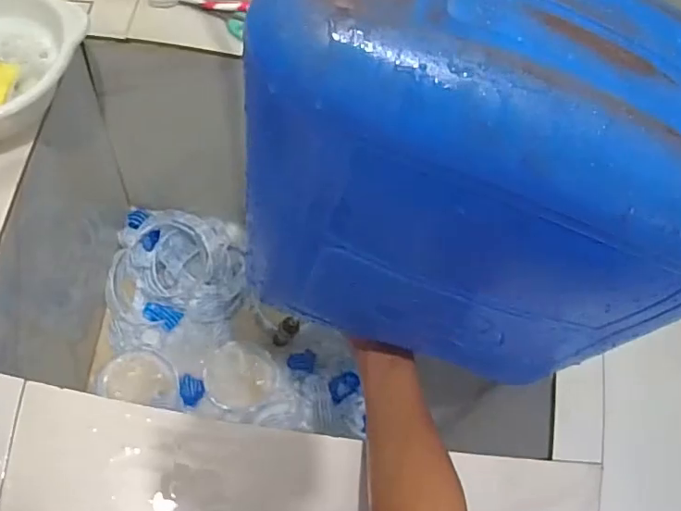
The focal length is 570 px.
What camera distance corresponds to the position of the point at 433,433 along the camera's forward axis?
455mm

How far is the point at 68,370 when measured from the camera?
800 millimetres

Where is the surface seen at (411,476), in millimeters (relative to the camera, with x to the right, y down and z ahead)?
(62, 168, 421)

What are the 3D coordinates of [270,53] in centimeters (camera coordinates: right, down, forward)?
(-2.7, -8.8, 23.8)

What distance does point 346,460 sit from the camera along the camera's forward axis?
1.655 ft

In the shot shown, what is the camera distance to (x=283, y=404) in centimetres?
87.0

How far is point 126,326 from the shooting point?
0.851m

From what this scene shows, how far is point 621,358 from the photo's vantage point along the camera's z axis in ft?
2.017

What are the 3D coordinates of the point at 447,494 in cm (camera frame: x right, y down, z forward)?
(9.1, 18.0, 41.0)

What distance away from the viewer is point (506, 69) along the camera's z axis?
0.229 metres

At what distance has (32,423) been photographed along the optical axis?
0.422 m

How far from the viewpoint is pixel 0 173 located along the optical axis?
0.500 metres
